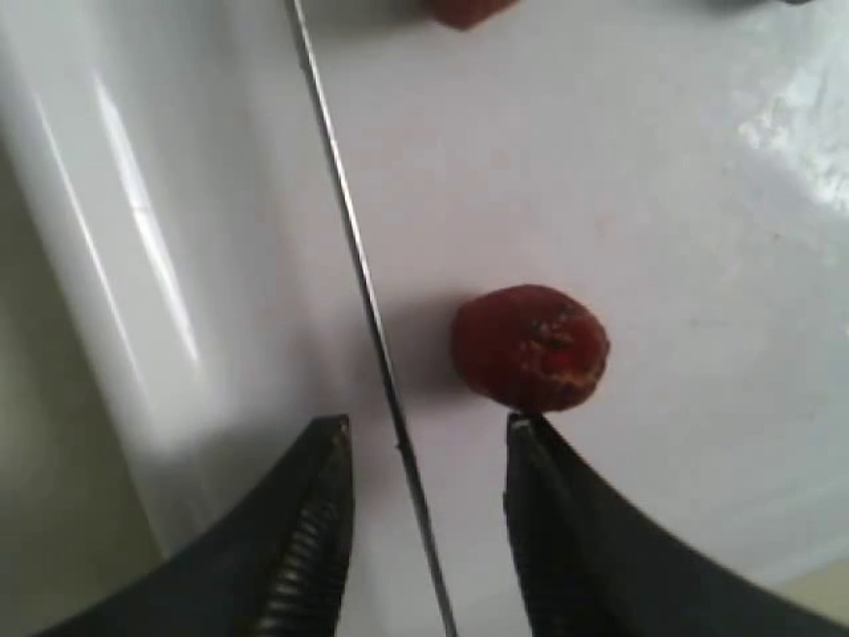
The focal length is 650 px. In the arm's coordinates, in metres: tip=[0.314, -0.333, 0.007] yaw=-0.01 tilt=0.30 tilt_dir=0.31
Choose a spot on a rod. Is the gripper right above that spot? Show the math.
Rod: at (402, 447)
Where the gripper would land: (407, 422)
Gap right in the picture: about -0.001 m
Gap up in the picture: about -0.006 m
Picture right, in the arm's axes = (cos(yaw), sin(yaw)) = (cos(-0.01), sin(-0.01)) = (1.000, -0.010)
Picture up, in the arm's axes = (-sin(yaw), cos(yaw)) = (0.010, 1.000)
Move = gap right * picture right + gap up * picture up = -0.001 * (1.000, -0.010) + (-0.006) * (0.010, 1.000) = (-0.001, -0.006) m
Target = tip + move = (0.314, -0.333) + (-0.001, -0.006) = (0.313, -0.339) m
Length of the move = sqrt((-0.001)^2 + (-0.006)^2) = 0.006 m
Lined up (within 0.02 m)? 0.006 < 0.02, so yes
